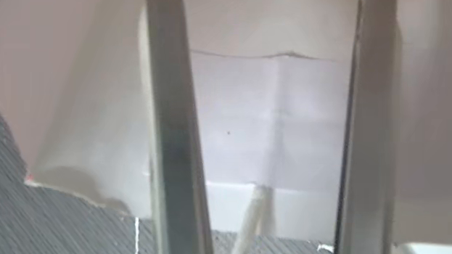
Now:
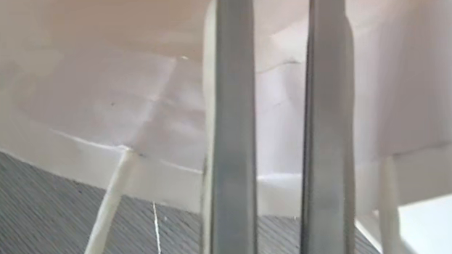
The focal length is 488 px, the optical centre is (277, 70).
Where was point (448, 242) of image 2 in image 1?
out of view
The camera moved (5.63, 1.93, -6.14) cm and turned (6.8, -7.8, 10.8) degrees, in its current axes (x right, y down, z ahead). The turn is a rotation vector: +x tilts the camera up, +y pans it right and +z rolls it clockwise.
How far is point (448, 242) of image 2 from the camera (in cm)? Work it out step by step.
In image 1: out of view, so can't triangulate
Estimated depth ≈ 23.5 cm
